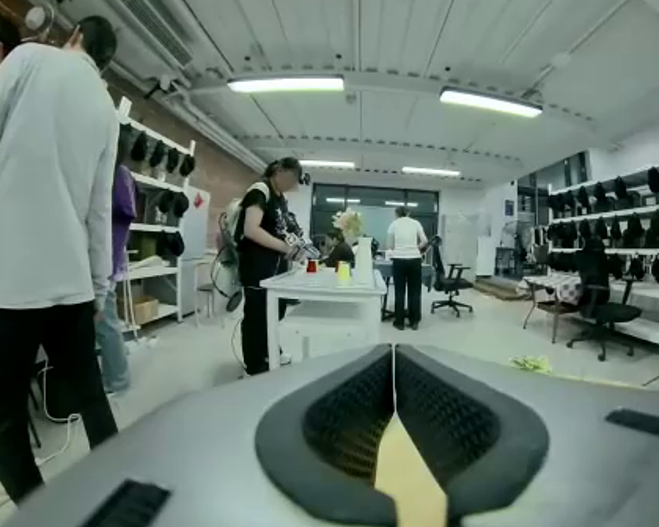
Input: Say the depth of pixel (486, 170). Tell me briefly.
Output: 4.05 m or so.
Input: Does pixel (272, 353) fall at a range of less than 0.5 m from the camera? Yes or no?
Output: No.
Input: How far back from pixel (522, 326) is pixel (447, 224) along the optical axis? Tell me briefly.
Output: 2.37 m.
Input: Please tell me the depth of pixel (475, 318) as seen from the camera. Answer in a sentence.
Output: That's 2.91 m.
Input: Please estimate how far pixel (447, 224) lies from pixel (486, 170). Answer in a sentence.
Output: It comes to 1.49 m.
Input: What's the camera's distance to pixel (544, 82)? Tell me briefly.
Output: Close to 1.48 m.
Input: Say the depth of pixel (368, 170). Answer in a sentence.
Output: It's roughly 4.71 m from the lens.
